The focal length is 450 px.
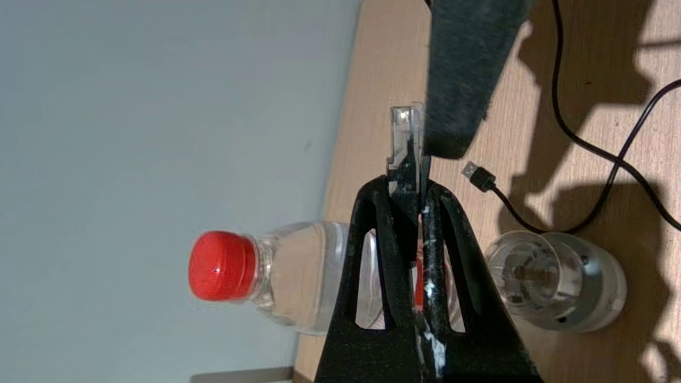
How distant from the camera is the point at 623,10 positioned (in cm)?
30.3

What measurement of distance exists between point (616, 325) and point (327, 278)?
178 mm

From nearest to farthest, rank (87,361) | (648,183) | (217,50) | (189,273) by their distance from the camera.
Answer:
(189,273) < (648,183) < (87,361) < (217,50)

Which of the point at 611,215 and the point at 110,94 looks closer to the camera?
the point at 611,215

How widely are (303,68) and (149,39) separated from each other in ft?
0.53

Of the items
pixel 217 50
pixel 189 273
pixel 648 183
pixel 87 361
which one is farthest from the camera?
pixel 217 50

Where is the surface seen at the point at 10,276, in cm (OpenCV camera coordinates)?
(-24.6, 6.4, 34.7)

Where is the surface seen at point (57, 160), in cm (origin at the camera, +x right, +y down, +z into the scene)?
(-22.1, -2.4, 36.7)

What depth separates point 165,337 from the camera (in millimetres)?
414

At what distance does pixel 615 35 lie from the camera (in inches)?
11.96

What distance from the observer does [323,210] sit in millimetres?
522

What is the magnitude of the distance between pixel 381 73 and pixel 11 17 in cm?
31.9

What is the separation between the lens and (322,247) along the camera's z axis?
24.3cm

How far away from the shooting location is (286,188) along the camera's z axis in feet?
1.62

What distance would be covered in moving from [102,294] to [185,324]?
7.8 centimetres

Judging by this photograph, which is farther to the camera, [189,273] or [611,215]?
[611,215]

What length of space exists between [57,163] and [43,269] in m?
0.08

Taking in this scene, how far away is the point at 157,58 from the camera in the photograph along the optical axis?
41.4 centimetres

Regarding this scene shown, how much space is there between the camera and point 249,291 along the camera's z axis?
0.721ft

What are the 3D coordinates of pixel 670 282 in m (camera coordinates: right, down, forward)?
(0.187, 0.052, 0.244)

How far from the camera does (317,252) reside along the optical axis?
24.1cm

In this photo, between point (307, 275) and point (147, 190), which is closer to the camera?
point (307, 275)

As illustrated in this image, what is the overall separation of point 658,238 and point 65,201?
420mm
